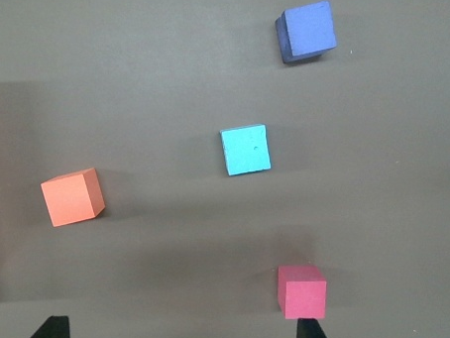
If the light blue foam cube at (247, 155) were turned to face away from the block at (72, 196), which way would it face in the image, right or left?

Right

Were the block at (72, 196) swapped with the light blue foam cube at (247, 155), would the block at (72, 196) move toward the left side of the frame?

No

